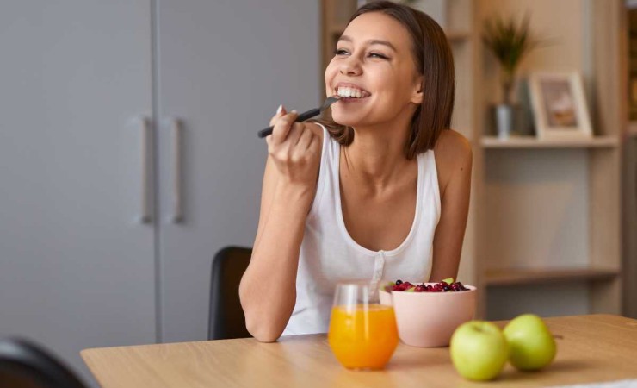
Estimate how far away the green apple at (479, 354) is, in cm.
112.4
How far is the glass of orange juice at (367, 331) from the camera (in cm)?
117.3
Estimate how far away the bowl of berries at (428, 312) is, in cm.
134.8
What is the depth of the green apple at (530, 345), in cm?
118.3
